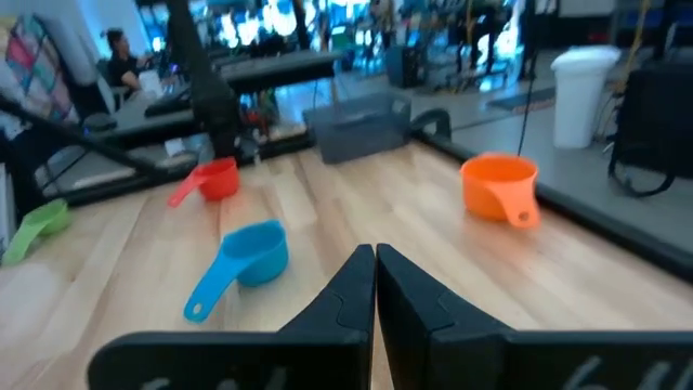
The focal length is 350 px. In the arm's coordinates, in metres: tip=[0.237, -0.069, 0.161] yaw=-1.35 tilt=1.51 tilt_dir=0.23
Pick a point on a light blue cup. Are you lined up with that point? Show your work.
Light blue cup: at (251, 260)
Where the gripper would land if lowered straight down: below the image
Gap right in the image ≈ -0.122 m
Gap up in the image ≈ 0.206 m
Image right, in the arm's axes = (cos(yaw), sin(yaw)) = (cos(-1.35), sin(-1.35)) = (0.219, -0.976)
Image up, in the arm's axes = (-sin(yaw), cos(yaw)) = (0.976, 0.219)
Move = gap right × image right + gap up × image up = -0.122 × (0.219, -0.976) + 0.206 × (0.976, 0.219) = (0.174, 0.164) m
New position = tip + move = (0.237, -0.069) + (0.174, 0.164) = (0.411, 0.095) m
Length of the move = √(0.174² + 0.164²) = 0.239 m
Lined up (within 0.02 m)? 0.239 ≥ 0.02, so no
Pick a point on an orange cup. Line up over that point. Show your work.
Orange cup: at (499, 174)
Where the gripper would land if lowered straight down: below the image
Gap right in the image ≈ 0.174 m
Gap up in the image ≈ 0.328 m
Image right, in the arm's axes = (cos(yaw), sin(yaw)) = (cos(-1.35), sin(-1.35)) = (0.219, -0.976)
Image up, in the arm's axes = (-sin(yaw), cos(yaw)) = (0.976, 0.219)
Move = gap right × image right + gap up × image up = 0.174 × (0.219, -0.976) + 0.328 × (0.976, 0.219) = (0.358, -0.098) m
New position = tip + move = (0.237, -0.069) + (0.358, -0.098) = (0.595, -0.167) m
Length of the move = √(0.358² + (-0.098)²) = 0.371 m
Lined up already (within 0.02 m)? 0.371 ≥ 0.02, so no
